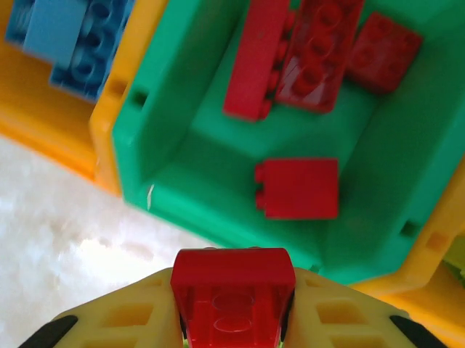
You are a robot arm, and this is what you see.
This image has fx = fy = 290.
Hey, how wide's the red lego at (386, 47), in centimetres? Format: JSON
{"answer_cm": 3.1}
